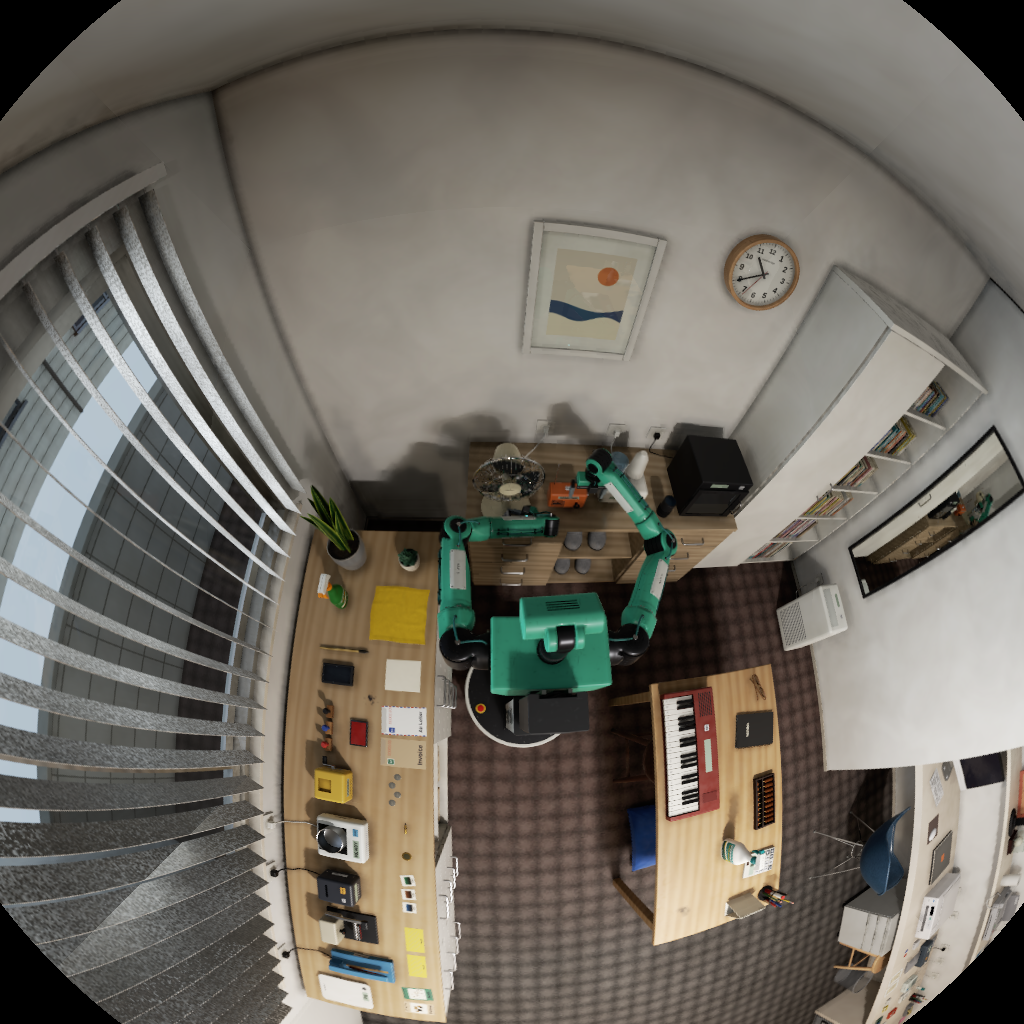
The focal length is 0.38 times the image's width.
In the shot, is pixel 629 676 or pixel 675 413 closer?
pixel 675 413

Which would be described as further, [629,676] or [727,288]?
[629,676]

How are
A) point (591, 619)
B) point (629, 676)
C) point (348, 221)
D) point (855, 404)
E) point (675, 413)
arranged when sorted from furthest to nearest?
1. point (629, 676)
2. point (675, 413)
3. point (855, 404)
4. point (348, 221)
5. point (591, 619)

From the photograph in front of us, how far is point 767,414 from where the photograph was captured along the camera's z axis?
4.763ft

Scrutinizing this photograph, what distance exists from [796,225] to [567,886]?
10.350ft

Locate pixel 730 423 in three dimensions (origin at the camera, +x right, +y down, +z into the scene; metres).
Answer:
(1.094, -0.443, 1.699)

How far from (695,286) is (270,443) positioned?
1.570 metres

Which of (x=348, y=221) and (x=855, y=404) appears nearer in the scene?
(x=348, y=221)

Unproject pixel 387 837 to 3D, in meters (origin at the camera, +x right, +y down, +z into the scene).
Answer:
(-0.449, 1.175, 1.004)

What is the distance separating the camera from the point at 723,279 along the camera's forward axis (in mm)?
1045

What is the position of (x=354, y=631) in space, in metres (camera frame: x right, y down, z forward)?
(-0.621, 0.471, 1.396)

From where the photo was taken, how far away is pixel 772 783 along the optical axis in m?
1.119

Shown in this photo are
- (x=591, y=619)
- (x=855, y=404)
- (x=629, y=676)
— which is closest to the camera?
(x=591, y=619)

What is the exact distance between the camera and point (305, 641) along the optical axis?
135.4 cm

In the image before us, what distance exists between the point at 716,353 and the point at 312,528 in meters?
1.926

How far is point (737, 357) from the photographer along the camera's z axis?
1342 mm

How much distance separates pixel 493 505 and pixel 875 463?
2.084m

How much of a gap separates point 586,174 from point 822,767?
350.6 cm

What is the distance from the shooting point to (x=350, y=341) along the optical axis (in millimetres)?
1292

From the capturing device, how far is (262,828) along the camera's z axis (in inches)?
33.03

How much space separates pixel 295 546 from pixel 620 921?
2.704m

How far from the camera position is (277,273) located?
0.987m

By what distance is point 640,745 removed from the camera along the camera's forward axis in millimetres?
1861
